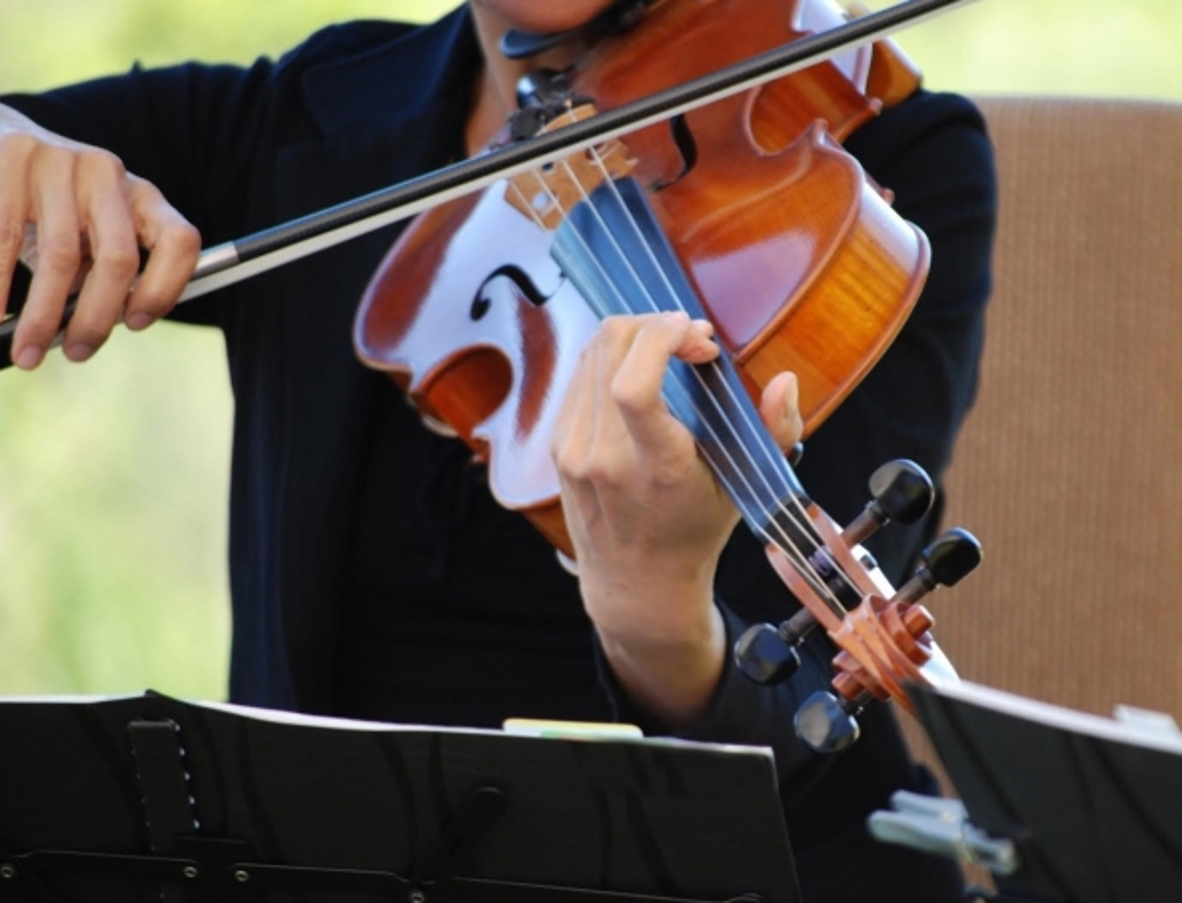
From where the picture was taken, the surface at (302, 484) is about 178 centimeters away.
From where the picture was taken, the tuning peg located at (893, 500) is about 136 centimeters away.
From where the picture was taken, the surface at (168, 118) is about 193 centimeters away.
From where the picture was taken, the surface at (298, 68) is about 193 centimeters away.
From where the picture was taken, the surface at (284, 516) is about 179 centimeters away.
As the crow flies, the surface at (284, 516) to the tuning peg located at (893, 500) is 52 centimeters.
